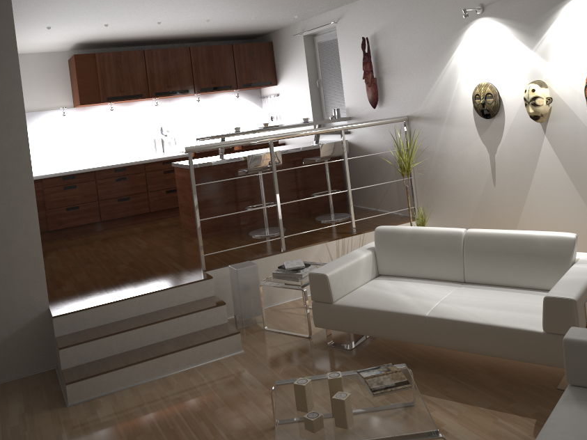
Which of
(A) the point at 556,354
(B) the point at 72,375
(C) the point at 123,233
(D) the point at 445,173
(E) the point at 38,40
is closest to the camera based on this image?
(A) the point at 556,354

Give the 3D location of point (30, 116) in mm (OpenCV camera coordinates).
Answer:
(-3393, -1324, 7793)

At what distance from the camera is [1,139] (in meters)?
4.46

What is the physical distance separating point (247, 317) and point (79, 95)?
3.96 meters

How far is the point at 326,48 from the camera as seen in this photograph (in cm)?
747

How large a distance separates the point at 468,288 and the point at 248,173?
299cm

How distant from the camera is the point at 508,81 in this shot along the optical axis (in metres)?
4.79

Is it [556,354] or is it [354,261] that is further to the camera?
[354,261]

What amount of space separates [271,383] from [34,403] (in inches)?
62.0

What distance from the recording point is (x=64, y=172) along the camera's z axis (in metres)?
7.45

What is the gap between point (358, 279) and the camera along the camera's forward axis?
456 centimetres

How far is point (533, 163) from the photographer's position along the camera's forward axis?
15.7ft

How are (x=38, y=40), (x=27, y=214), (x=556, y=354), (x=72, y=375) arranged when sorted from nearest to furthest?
(x=556, y=354) < (x=72, y=375) < (x=27, y=214) < (x=38, y=40)

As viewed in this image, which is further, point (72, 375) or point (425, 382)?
point (72, 375)

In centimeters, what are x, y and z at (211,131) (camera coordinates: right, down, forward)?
(-121, -129, 889)

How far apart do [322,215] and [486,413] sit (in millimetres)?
3708

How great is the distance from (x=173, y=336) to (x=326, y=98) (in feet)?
13.3

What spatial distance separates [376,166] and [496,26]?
2338mm

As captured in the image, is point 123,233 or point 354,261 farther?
point 123,233

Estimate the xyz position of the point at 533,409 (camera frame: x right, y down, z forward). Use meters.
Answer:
(1.28, 0.99, 3.45)

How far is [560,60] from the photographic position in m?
4.31

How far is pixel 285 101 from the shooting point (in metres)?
8.48

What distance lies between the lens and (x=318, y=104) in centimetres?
786
